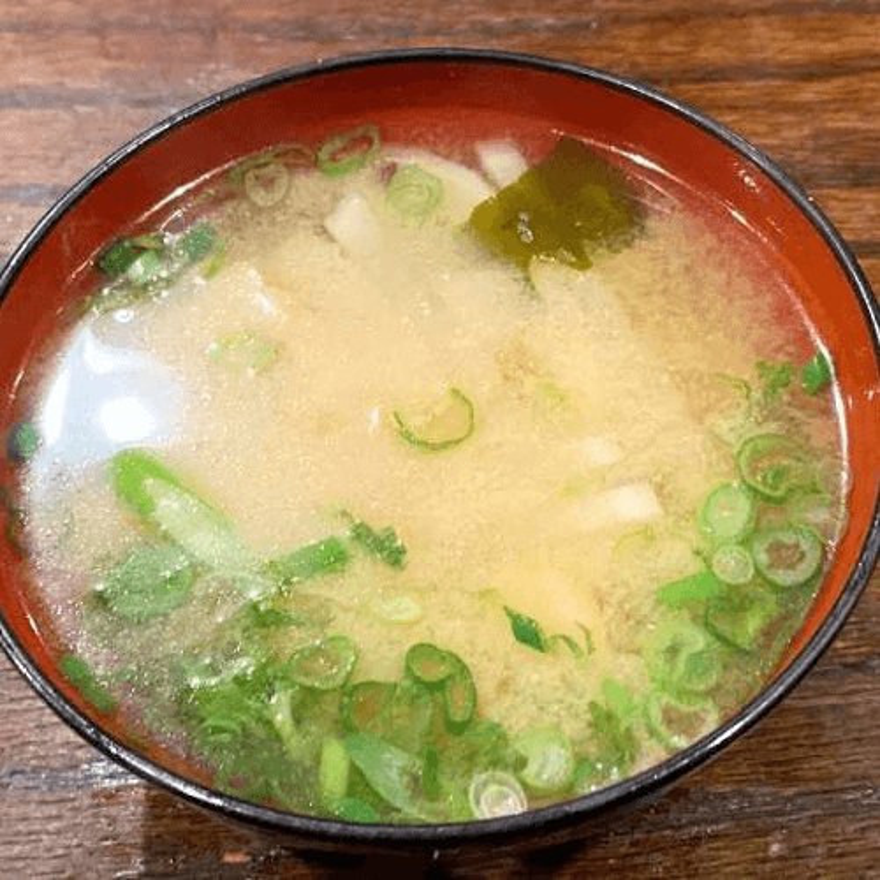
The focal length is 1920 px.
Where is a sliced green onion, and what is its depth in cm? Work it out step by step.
Location: (178, 511)
Edges: (113, 456), (254, 569)
Size in the image = sqrt((254 - 113)^2 + (569 - 456)^2) = 181 px
True size: about 2.1 cm
Depth = focal length * true size / size in the image = 1920 * 2.1 / 181 = 22.3 cm
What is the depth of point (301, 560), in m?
0.219
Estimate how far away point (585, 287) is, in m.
0.240
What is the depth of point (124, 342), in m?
0.238
